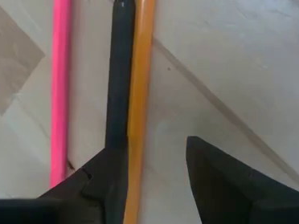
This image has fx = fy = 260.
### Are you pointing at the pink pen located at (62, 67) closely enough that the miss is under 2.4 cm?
no

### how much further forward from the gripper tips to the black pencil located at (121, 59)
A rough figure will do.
2 cm in the pointing direction.

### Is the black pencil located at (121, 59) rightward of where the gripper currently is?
no

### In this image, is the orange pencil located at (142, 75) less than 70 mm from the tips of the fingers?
yes

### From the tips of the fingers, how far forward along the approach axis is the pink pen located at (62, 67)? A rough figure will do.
3 cm or so.

